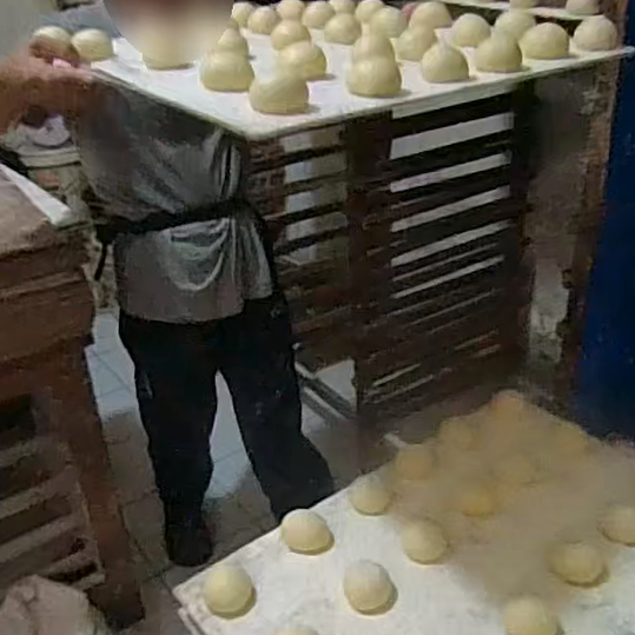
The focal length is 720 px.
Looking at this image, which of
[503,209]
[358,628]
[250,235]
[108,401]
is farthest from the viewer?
[503,209]

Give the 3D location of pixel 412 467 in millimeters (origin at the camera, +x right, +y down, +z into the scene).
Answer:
(126, 197, 939)

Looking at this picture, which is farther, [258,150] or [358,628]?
[258,150]

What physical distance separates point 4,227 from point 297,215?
5.362ft

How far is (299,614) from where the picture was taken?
0.746 meters

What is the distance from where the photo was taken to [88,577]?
156.2 cm

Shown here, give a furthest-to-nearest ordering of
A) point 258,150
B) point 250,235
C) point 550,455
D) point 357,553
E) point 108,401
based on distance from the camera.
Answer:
point 258,150
point 108,401
point 250,235
point 550,455
point 357,553

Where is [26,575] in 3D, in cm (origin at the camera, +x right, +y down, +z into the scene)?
(-62.3, 55.2, 153.8)

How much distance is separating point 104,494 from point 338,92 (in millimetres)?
1196

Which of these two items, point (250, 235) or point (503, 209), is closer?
point (250, 235)

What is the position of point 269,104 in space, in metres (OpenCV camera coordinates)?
(-0.043, -0.192, 0.645)

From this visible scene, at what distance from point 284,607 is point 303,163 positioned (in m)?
2.332

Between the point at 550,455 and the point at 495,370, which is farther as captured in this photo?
the point at 495,370

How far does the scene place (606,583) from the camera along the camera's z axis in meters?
0.765

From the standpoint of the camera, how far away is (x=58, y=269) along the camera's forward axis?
4.293 ft

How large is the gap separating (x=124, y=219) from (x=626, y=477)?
1031mm

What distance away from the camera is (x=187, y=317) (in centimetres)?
149.6

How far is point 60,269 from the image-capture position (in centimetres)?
131.3

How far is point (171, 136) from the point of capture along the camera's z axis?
4.524ft

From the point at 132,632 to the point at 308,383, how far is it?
2.994 ft

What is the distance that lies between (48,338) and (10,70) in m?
0.654

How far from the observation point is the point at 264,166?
2.758 metres

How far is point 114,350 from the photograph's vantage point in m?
1.607
